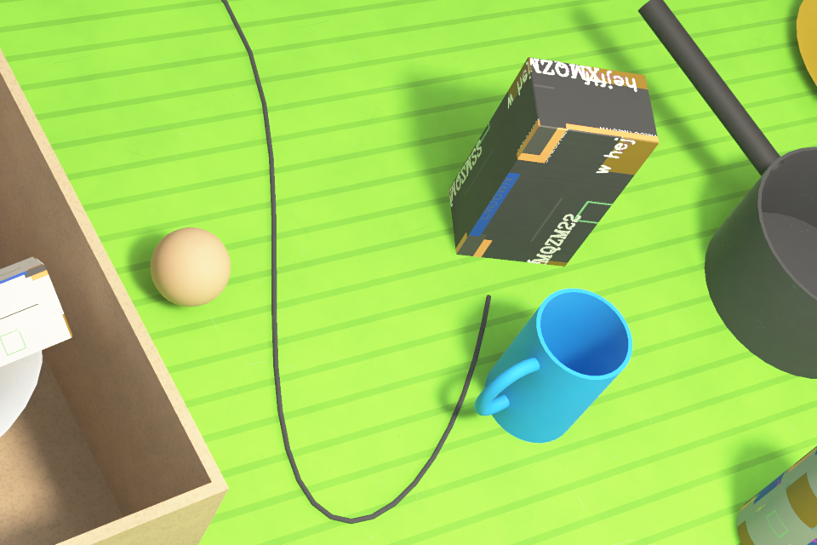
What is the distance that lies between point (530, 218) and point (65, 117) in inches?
14.25

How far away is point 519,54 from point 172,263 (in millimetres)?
428

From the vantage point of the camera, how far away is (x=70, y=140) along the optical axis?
114.3 centimetres

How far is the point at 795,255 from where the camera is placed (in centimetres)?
131.5

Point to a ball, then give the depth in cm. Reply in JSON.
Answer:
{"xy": [190, 266], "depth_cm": 105.7}

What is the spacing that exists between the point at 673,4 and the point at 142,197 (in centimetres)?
57.8

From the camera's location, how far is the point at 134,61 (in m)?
1.202

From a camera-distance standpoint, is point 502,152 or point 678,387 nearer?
point 502,152

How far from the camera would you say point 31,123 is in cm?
93.4

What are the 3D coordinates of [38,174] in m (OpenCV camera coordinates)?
(-0.229, -0.060, 0.942)

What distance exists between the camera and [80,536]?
31.79 inches

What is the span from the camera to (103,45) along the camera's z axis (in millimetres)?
1200

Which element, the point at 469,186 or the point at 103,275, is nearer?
the point at 103,275

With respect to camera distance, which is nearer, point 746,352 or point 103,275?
point 103,275

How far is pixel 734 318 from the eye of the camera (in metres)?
1.242

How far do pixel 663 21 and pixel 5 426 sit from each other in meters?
0.649

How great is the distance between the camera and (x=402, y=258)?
1185mm

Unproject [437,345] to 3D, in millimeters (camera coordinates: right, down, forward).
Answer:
(22, 55, 1152)
